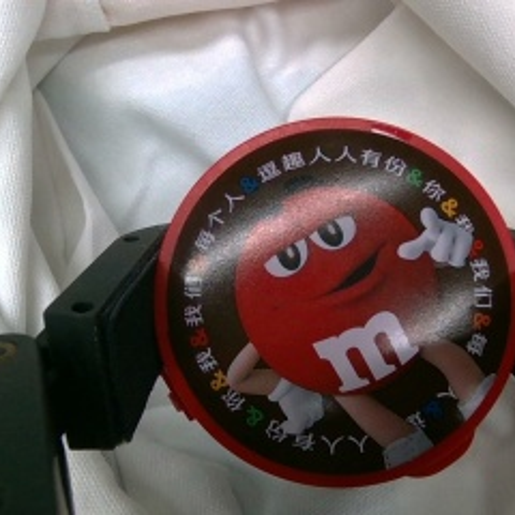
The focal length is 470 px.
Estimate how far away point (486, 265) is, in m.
0.07
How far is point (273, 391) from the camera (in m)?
0.07
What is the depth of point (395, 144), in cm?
7.4
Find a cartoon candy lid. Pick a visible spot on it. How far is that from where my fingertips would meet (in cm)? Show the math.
Where the fingertips would meet: at (342, 284), depth ≈ 11.2 cm
Cartoon candy lid: at (340, 277), depth ≈ 7.4 cm
Forward = object depth - fingertip depth = 7.4 - 11.2 = -3.8 cm
Right of the fingertips ≈ -0.4 cm
Down from the fingertips ≈ -0.3 cm
Straight-line distance = √(forward² + right² + down²) = √((-3.8)² + (-0.4)² + (-0.3)²) = 3.8 cm
